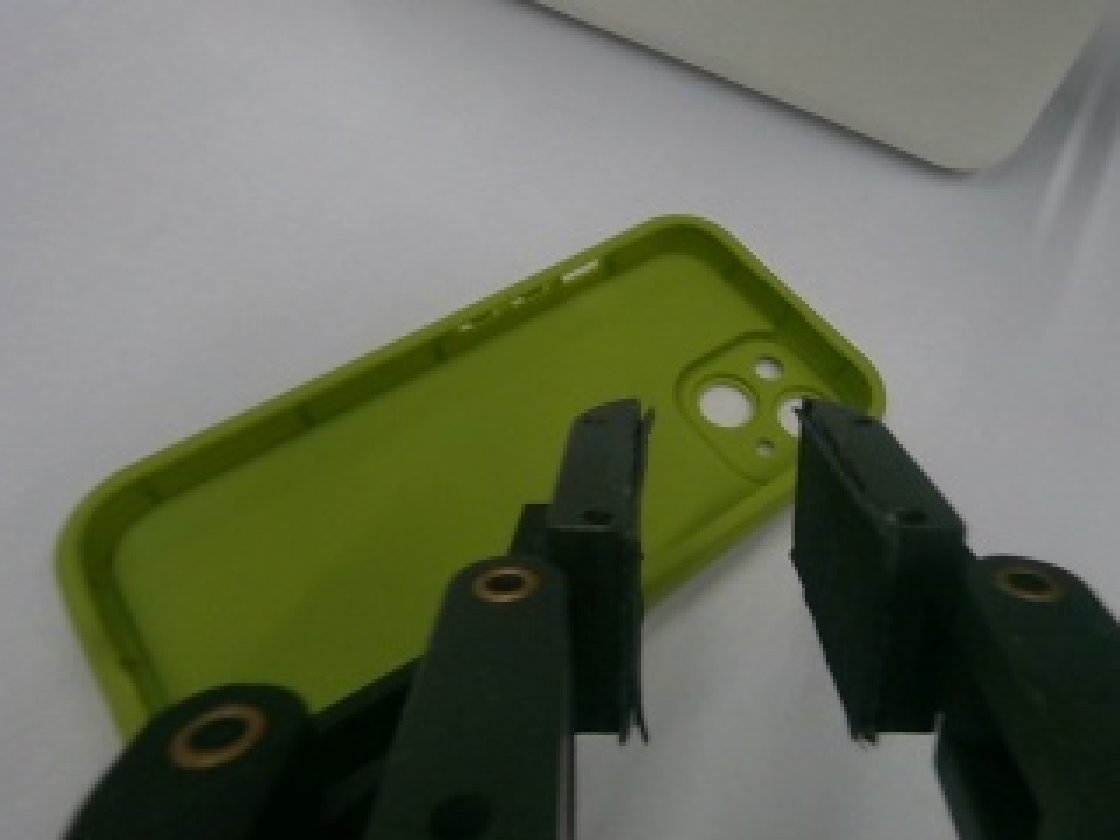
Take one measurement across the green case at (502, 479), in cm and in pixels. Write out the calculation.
True span ≈ 15.8 cm
Opposite edges: (98, 671), (825, 326)
Apparent span = √((825 − 98)² + (671 − 326)²) = 805 px
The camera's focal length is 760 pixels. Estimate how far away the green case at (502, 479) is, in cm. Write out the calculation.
Depth = focal length × true span ÷ apparent span = 760 × 15.8 ÷ 805 = 14.9 cm
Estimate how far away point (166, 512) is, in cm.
14.7
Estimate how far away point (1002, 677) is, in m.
0.061
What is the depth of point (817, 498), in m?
0.095
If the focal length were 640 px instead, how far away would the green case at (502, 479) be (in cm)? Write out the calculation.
Depth = focal length × true span ÷ apparent span = 640 × 15.8 ÷ 805 = 12.6 cm
